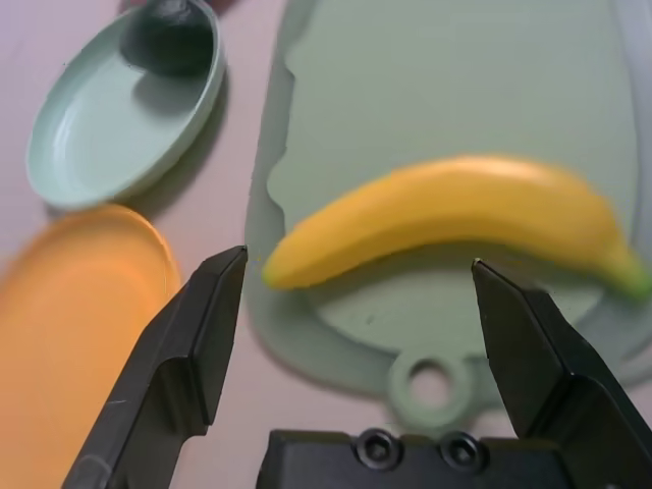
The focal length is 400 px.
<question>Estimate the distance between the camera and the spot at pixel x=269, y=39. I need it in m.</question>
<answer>0.309</answer>
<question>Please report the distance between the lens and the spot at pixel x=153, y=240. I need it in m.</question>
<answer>0.256</answer>
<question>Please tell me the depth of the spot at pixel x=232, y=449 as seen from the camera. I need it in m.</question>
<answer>0.207</answer>
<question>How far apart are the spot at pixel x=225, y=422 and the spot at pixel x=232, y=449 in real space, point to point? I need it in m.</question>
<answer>0.014</answer>
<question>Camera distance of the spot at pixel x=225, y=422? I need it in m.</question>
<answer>0.214</answer>
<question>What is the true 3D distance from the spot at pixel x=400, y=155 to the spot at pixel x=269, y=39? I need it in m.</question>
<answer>0.162</answer>
